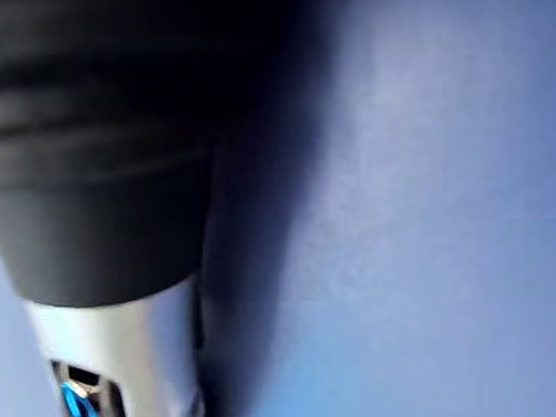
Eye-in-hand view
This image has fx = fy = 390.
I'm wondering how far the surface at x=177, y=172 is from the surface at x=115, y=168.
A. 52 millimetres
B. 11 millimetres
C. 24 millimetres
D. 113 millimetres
B
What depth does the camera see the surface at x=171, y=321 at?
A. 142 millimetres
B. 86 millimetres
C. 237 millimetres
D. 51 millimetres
B
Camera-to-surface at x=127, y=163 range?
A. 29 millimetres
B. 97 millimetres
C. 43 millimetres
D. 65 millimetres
D
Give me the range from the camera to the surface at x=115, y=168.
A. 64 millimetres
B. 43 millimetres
A
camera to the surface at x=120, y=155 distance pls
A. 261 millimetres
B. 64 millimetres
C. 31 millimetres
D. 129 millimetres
B
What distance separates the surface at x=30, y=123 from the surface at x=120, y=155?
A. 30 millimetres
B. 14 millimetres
B
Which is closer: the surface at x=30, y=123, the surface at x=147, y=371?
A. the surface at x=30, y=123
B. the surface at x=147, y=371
A
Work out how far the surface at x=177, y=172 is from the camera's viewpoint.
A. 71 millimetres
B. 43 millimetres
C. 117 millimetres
A
